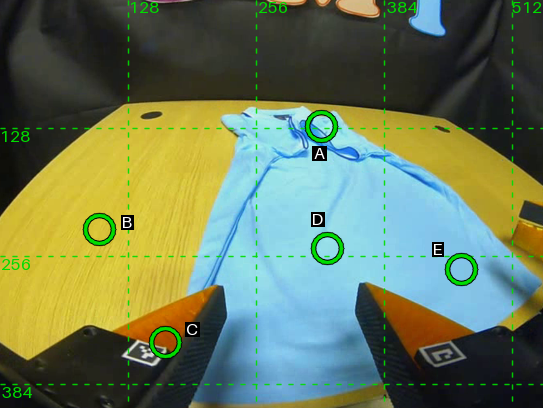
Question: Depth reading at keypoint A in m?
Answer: 0.524 meters

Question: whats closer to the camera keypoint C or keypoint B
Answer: Keypoint C

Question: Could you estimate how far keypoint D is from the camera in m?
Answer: 0.243 meters

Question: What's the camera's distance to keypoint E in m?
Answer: 0.209 meters

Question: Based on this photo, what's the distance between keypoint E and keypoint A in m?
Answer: 0.423 meters

